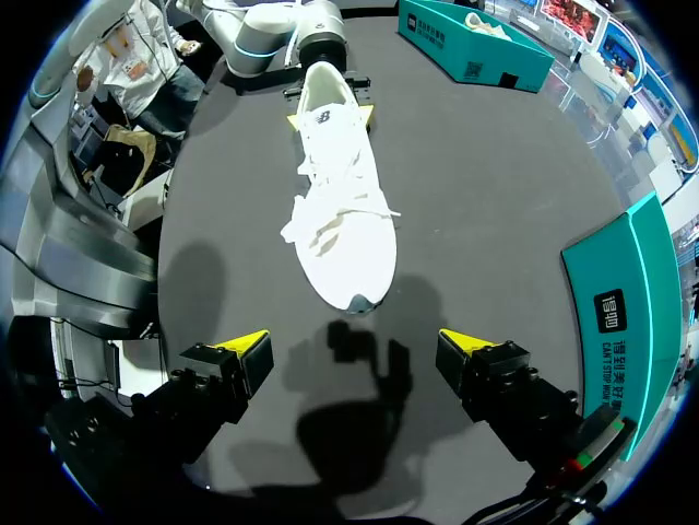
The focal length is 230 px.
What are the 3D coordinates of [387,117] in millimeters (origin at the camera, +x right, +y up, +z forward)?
(54, 220, 333)

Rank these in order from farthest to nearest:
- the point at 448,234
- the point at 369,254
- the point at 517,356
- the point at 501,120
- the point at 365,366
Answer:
the point at 501,120, the point at 448,234, the point at 365,366, the point at 369,254, the point at 517,356

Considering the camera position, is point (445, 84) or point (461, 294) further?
point (445, 84)

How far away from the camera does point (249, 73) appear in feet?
1.139

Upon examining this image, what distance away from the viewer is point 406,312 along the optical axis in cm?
24.0

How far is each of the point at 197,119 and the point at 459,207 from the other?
0.581m

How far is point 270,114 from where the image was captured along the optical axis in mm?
358

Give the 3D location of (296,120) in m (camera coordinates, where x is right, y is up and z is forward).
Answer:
(-0.079, 0.179, 0.274)

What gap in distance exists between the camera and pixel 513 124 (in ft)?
1.068

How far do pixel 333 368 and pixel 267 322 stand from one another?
91 millimetres

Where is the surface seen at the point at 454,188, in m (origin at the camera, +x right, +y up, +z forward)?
(0.135, 0.085, 0.284)

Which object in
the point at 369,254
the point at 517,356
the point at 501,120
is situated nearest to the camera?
the point at 517,356

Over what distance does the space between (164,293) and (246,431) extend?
23.1 centimetres

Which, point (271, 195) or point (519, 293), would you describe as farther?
point (271, 195)

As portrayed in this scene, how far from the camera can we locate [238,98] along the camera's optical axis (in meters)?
0.394

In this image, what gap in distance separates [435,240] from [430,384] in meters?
0.166

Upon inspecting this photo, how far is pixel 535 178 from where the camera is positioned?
0.284m

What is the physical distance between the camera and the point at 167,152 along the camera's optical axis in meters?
1.337

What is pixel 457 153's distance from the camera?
303 millimetres

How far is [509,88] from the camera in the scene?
0.369 metres

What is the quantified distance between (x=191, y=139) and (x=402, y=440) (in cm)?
63.1

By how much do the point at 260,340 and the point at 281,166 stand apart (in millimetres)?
282

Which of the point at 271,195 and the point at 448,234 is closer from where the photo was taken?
the point at 448,234
